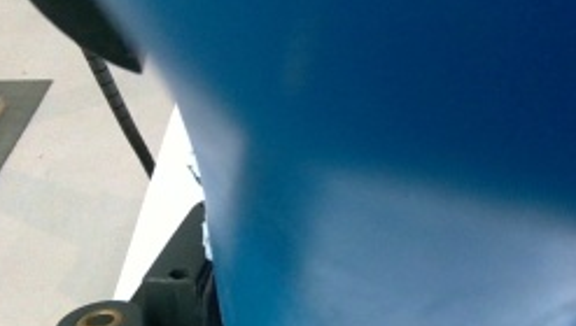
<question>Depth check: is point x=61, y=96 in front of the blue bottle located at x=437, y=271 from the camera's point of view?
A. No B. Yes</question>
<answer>A.</answer>
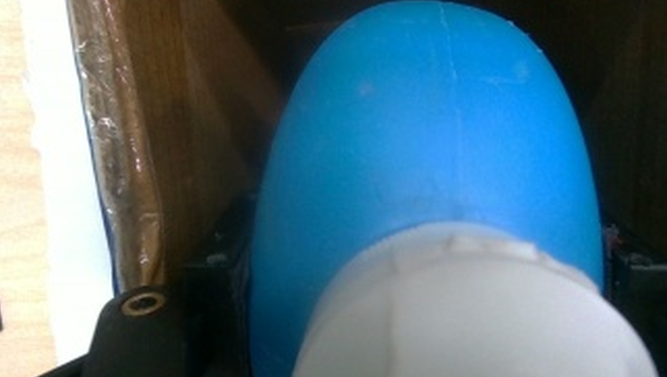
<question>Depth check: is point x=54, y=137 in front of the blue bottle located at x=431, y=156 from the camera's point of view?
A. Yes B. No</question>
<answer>B.</answer>
